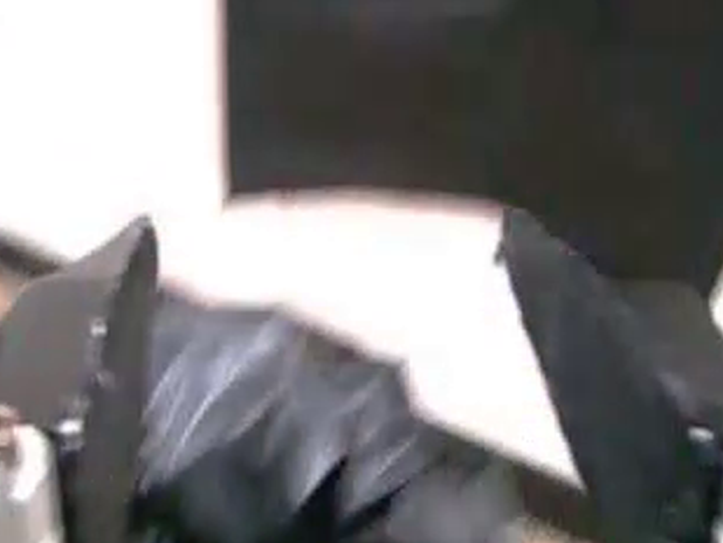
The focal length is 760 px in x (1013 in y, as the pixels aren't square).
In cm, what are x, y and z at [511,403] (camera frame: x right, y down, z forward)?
(10.2, 6.9, 55.4)

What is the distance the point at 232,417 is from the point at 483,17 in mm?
197

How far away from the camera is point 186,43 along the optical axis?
0.50m

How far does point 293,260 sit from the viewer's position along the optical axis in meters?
0.57

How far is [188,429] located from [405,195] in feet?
0.60

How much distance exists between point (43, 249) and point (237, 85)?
0.31 metres

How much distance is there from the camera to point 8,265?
676 millimetres

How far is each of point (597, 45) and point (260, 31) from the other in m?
0.17

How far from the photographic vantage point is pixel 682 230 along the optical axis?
0.42 meters

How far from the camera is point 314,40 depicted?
42.2 centimetres

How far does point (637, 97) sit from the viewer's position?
1.290 feet

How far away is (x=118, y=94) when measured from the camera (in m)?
0.54

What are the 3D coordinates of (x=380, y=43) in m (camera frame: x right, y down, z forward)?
(0.009, -0.093, 0.418)

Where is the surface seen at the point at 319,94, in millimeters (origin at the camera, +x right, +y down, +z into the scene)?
(-26, -77, 440)

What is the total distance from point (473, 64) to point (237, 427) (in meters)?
0.19

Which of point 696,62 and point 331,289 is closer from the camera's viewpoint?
point 696,62

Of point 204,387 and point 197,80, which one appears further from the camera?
point 197,80

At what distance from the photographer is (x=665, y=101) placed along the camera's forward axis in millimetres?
390

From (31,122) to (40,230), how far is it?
0.09m

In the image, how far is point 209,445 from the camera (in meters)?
0.34
